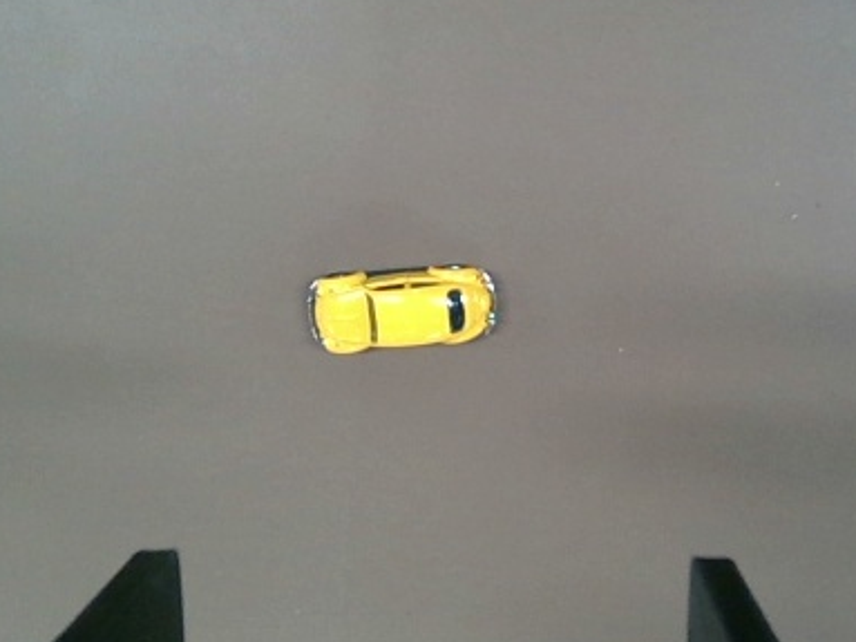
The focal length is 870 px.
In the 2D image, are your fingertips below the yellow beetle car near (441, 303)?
Yes.
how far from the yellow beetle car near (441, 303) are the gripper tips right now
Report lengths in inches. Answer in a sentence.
The yellow beetle car near (441, 303) is located 13.3 in from the end effector's fingertips.
